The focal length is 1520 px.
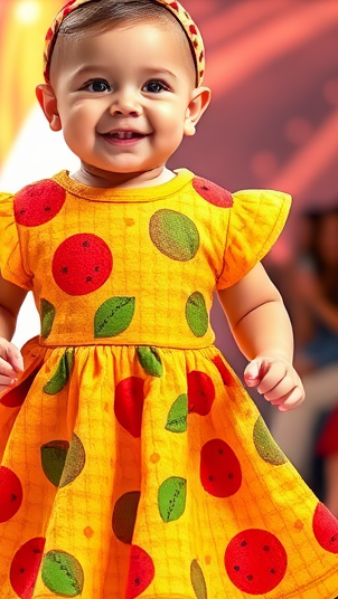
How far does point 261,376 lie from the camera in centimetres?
196

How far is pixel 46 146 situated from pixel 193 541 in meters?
6.14

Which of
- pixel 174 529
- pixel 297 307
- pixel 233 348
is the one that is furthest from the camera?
pixel 233 348

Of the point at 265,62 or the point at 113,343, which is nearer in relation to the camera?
the point at 113,343

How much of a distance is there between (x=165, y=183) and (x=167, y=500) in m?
0.44

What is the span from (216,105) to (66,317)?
6387mm

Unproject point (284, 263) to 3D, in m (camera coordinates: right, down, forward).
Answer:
(0.50, -0.16, 6.54)

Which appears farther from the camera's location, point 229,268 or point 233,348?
point 233,348

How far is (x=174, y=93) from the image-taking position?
6.64ft

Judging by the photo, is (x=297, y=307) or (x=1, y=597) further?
(x=297, y=307)

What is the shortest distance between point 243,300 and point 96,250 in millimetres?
241

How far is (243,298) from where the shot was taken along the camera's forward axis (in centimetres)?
214

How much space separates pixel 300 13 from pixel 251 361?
21.5 feet

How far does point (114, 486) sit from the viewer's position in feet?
6.45

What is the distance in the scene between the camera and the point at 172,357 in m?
2.01

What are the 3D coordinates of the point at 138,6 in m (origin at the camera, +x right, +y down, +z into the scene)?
(-0.04, -0.39, 2.02)

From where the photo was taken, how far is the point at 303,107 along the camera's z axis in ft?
27.5

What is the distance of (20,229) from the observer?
2071 mm

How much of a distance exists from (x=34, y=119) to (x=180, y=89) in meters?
6.12

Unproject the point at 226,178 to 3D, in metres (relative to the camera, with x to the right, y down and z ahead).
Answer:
(0.31, -0.66, 8.29)

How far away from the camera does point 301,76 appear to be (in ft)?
27.5

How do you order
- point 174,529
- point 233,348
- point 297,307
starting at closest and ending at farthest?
1. point 174,529
2. point 297,307
3. point 233,348

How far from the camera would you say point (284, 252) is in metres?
8.16
